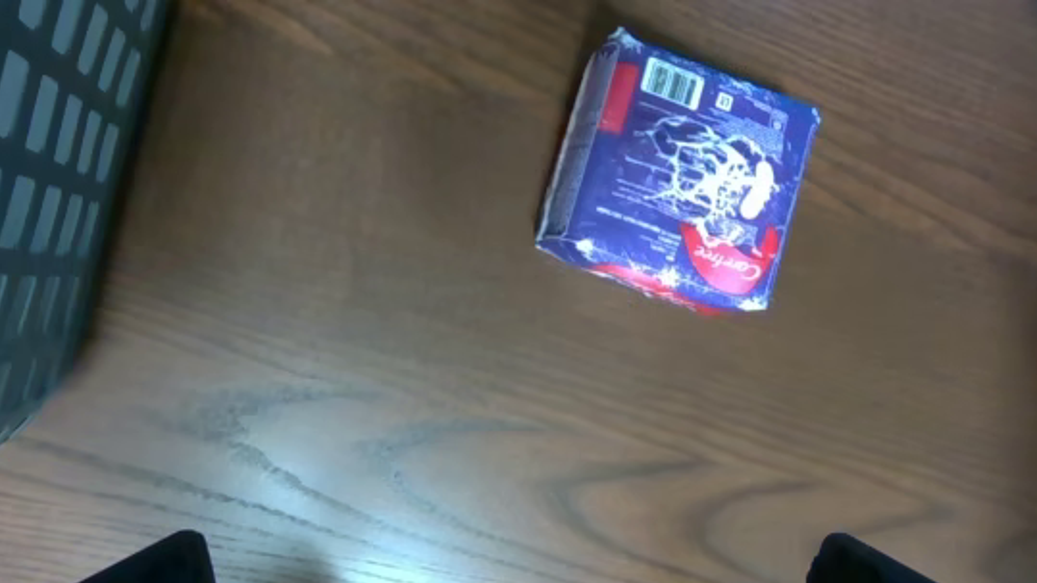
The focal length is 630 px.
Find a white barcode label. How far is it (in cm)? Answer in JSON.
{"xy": [668, 79], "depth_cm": 32.7}
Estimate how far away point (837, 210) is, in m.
0.41
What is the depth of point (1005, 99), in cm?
43.2
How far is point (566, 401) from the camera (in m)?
0.39
